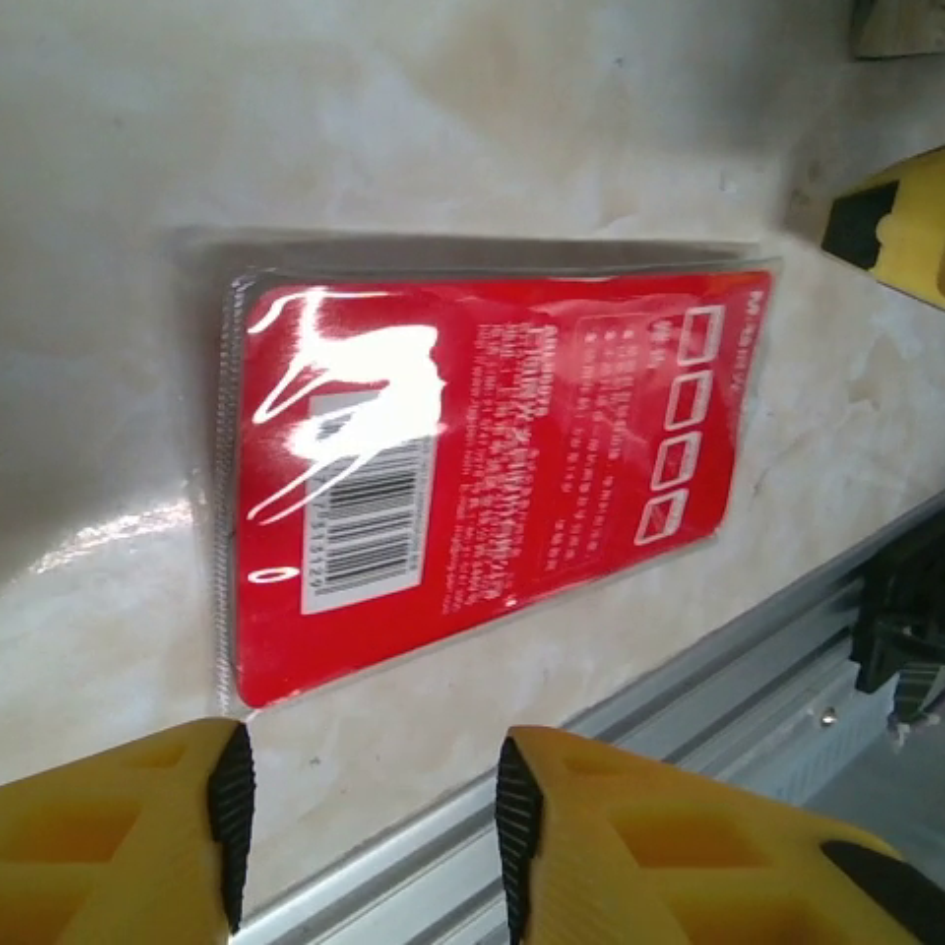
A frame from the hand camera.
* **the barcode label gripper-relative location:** 2 millimeters to the left, then 1 millimeter up, then 56 millimeters forward
